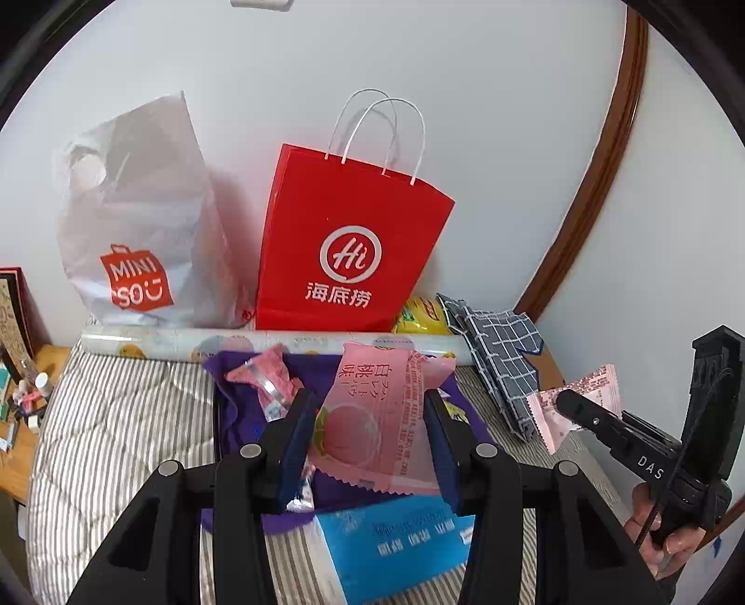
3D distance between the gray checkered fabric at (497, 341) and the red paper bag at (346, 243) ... 14.9 in
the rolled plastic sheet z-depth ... 12.1 in
